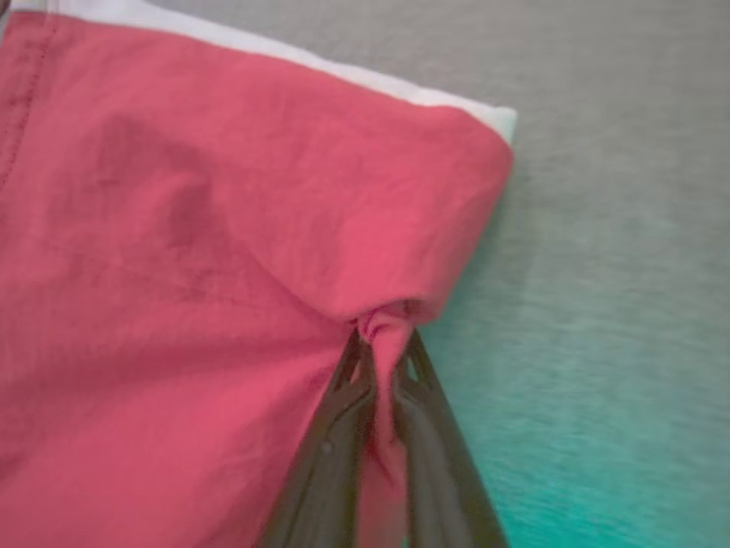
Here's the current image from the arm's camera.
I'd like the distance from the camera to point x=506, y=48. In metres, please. Roughly 0.138 m.
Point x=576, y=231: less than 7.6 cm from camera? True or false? False
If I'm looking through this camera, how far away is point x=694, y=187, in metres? 0.100 m or so.
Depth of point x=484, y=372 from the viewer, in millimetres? Looks like 99 mm.
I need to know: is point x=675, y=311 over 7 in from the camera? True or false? False
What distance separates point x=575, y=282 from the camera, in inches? 3.9 in from the camera.
